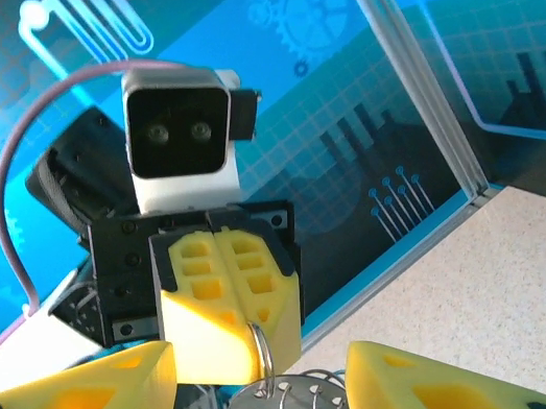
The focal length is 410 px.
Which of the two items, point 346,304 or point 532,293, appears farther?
point 346,304

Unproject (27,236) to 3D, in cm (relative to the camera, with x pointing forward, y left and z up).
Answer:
(69.8, 43.4, -5.6)

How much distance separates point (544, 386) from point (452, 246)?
1.020 feet

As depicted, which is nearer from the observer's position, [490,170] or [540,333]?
[540,333]

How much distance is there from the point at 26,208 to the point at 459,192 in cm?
87.4

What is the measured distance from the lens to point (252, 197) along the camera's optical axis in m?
0.80

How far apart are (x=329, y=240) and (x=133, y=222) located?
2.359ft

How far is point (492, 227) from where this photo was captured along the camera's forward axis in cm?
77.3

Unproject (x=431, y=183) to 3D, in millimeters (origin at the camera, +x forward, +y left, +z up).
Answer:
(896, -342, 46)

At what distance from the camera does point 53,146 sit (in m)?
0.23

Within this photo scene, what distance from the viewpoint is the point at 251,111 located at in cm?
18.2

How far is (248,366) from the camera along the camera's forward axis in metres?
0.12

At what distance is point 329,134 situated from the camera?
2.634 ft

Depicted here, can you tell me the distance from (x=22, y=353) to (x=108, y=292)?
22.4cm

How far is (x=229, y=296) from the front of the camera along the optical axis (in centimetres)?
13.9

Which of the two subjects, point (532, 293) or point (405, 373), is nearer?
point (405, 373)

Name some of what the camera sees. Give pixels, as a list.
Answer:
- keyring [261, 351]

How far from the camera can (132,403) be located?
0.06m
